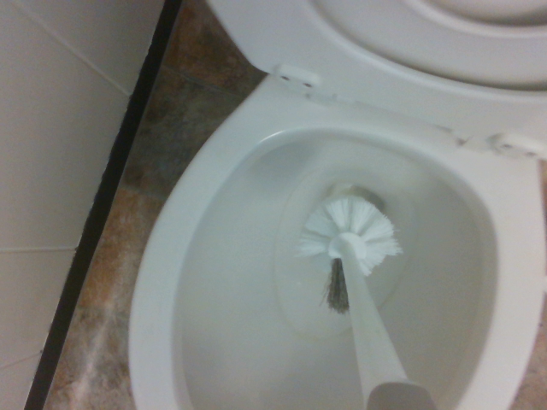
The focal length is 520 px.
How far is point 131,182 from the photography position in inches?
32.98

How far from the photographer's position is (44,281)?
2.555ft

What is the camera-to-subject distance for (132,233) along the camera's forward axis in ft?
2.759

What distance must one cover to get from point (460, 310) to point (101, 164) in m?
0.578

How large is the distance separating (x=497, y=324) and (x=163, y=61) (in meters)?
0.623

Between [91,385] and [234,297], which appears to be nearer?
[234,297]

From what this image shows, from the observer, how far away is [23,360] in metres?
0.783

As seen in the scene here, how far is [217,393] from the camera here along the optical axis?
1.674 feet

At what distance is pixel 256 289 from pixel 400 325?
164 millimetres

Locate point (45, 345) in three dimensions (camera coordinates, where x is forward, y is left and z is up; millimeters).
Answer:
(841, 368, -235)

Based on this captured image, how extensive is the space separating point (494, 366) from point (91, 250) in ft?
2.051

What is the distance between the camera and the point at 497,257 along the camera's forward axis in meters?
0.454

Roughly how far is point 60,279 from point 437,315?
0.581 metres

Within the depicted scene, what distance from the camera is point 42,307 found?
794 millimetres

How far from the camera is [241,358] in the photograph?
0.555 meters

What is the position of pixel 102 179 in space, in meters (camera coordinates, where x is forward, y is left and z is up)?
(0.833, 0.275, 0.032)

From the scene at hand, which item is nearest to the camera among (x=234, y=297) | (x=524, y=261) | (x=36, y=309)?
(x=524, y=261)

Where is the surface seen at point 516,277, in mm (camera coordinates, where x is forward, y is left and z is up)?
(450, -208, -67)

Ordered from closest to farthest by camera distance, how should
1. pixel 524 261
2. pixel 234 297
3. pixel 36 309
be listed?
1. pixel 524 261
2. pixel 234 297
3. pixel 36 309

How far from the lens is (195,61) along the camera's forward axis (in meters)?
0.824

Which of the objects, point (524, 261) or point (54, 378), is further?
point (54, 378)

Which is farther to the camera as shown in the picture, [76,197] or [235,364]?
[76,197]

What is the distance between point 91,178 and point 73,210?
0.058 metres
